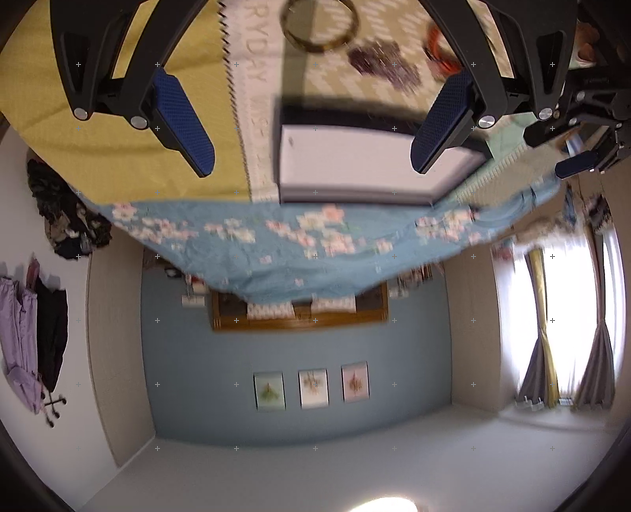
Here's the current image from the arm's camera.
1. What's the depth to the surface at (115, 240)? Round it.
65 inches.
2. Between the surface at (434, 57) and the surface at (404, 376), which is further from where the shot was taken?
The surface at (404, 376).
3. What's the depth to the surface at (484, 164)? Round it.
11 inches.
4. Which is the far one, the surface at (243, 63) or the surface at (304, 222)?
The surface at (304, 222).
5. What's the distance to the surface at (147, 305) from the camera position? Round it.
82 inches.
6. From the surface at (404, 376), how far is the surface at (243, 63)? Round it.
118 inches.
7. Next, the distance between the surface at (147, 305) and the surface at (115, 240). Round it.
31 inches.
